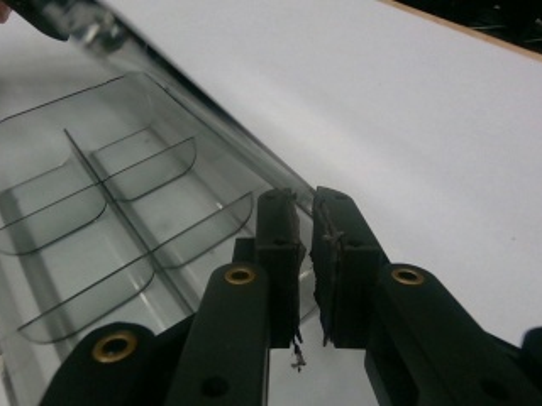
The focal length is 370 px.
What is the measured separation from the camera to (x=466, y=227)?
0.696ft

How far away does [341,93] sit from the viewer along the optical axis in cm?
30.0

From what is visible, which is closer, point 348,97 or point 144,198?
point 144,198

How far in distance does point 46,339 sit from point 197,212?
97mm

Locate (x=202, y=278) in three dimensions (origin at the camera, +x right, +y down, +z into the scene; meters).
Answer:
(-0.035, 0.038, 0.187)

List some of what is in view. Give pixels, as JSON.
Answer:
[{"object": "thin raised strip", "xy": [187, 93]}]

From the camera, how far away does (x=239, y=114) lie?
28.2 cm

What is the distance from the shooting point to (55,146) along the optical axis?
0.842 feet

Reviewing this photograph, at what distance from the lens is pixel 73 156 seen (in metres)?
0.250

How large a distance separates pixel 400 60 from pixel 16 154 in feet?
1.047

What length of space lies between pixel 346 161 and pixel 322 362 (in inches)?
5.21

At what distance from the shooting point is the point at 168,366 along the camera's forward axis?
64 mm

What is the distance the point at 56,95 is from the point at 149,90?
0.114 m

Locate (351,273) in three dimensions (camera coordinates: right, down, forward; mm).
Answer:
(17, 15, 78)

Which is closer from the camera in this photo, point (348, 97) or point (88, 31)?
point (88, 31)

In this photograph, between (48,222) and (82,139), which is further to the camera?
(82,139)

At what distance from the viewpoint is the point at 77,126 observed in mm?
264

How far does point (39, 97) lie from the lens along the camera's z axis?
0.300m
